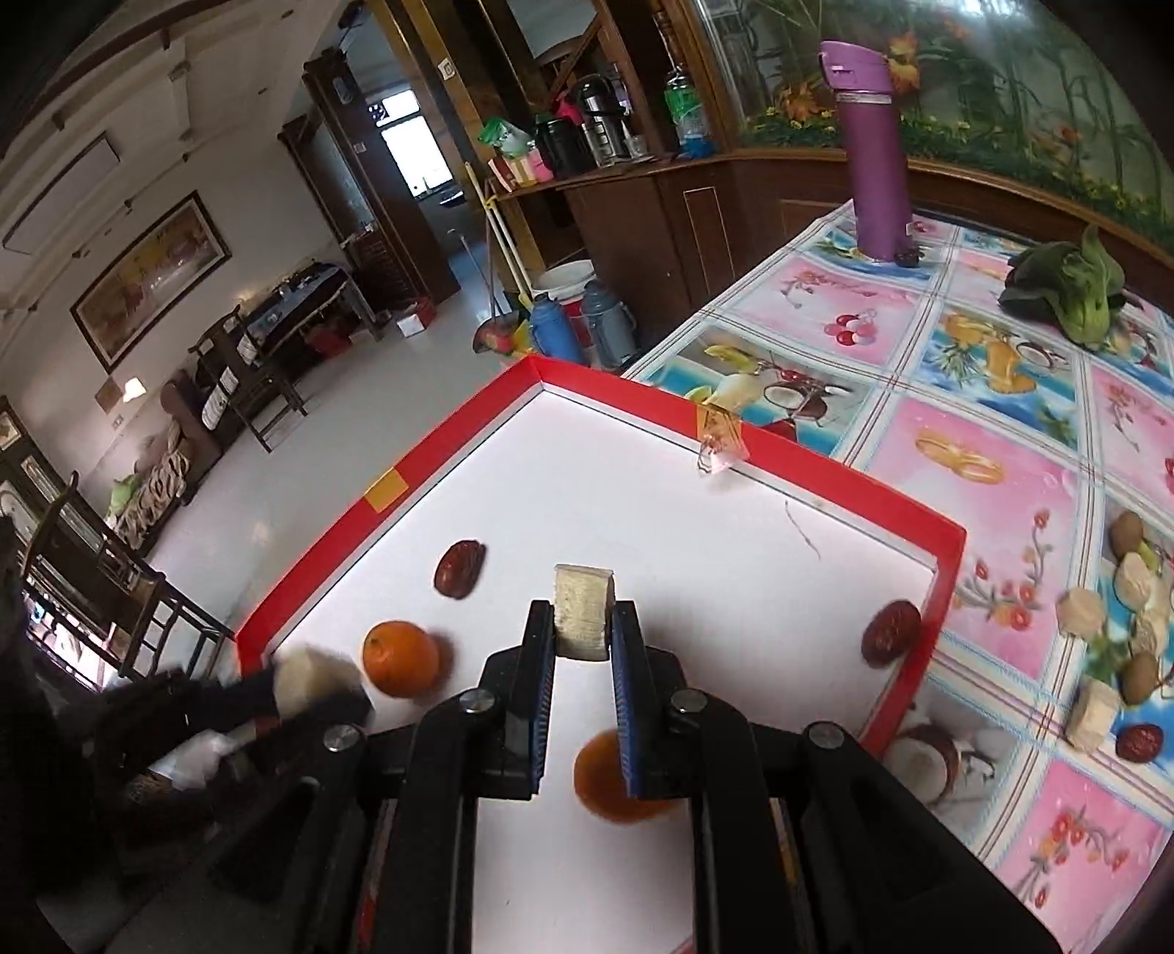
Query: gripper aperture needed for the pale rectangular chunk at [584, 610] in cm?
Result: 1.4cm
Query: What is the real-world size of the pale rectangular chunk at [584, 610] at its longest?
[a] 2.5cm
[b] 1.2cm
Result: [a]
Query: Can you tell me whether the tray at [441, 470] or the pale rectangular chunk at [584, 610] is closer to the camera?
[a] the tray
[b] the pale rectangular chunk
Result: [b]
